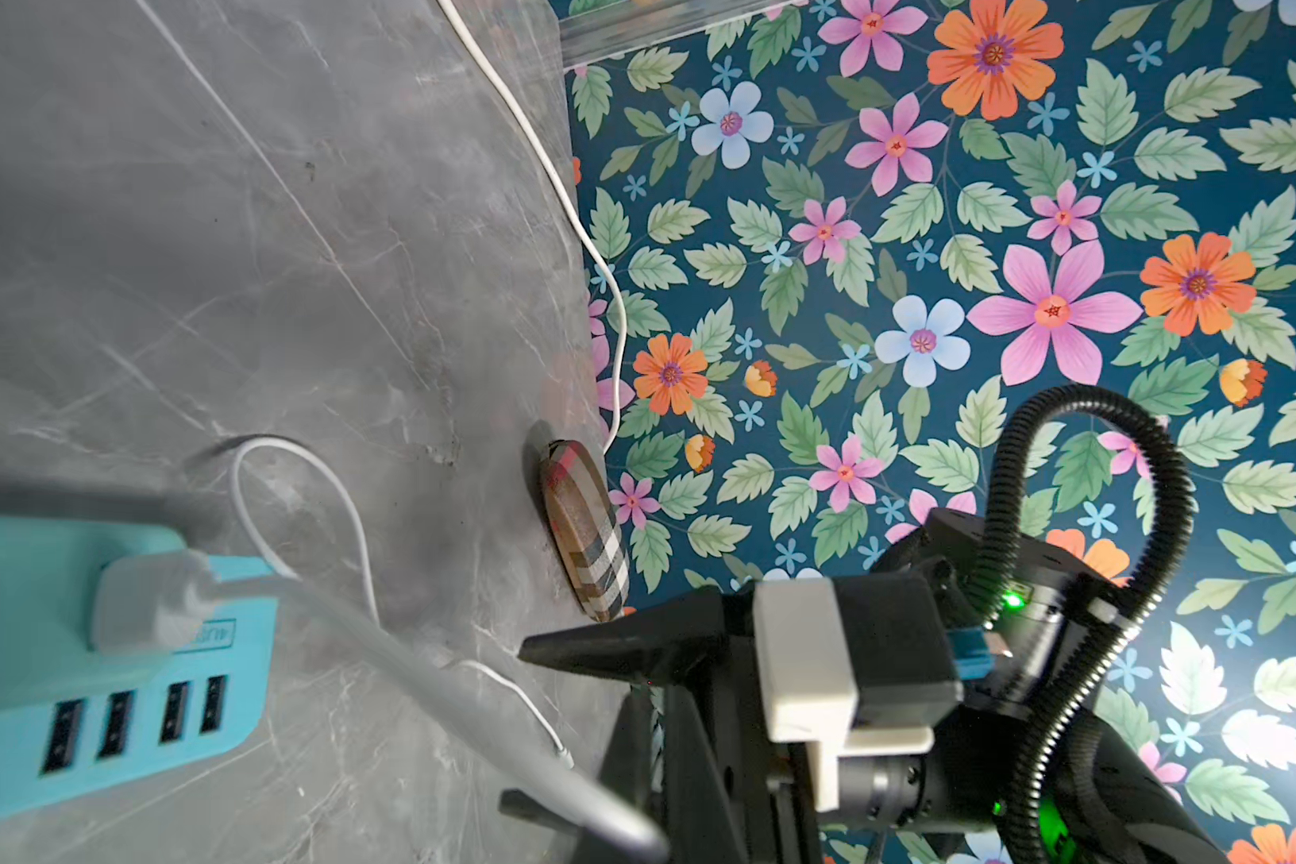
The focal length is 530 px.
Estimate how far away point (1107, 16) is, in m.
0.521
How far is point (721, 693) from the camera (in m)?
0.177
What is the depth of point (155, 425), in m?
0.161
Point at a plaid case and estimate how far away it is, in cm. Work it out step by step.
Position in the image: (588, 536)
Endpoints: (555, 540), (615, 519)
Size in the image = sqrt((615 - 555)^2 + (540 - 519)^2) = 64 px
Physical size: about 5.2 cm
Distance from the camera = focal length * physical size / size in the image = 530 * 5.2 / 64 = 43.1 cm
